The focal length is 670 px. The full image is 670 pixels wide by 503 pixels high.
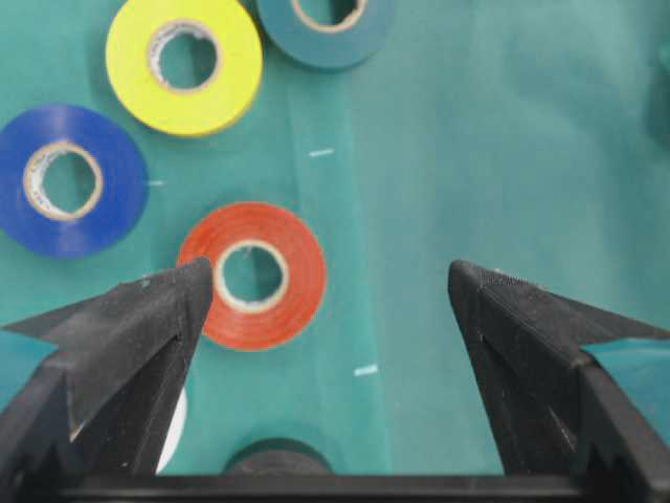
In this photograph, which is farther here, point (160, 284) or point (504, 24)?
point (504, 24)

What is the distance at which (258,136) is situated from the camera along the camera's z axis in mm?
356

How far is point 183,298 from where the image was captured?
0.433ft

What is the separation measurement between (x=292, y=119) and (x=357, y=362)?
0.445 ft

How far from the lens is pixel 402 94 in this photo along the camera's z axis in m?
0.365

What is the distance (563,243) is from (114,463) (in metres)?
0.316

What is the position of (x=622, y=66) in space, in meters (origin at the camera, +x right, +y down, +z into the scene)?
(0.169, -0.103, 0.377)

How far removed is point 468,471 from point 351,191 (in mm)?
171

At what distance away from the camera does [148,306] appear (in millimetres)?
113

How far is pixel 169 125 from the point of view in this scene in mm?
332

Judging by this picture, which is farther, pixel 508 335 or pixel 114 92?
pixel 114 92

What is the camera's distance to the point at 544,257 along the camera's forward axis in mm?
377

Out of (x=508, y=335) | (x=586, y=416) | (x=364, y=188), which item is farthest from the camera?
(x=364, y=188)

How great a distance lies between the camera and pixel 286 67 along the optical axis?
0.355 metres

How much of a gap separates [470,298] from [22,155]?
267 millimetres

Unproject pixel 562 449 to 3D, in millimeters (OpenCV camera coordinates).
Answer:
(40, 34, 110)

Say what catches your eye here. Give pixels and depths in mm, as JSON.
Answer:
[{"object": "tape", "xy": [253, 274], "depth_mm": 358}, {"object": "blue roll", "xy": [65, 178], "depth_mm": 347}, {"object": "yellow roll", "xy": [184, 64], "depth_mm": 348}]

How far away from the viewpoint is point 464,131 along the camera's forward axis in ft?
1.213
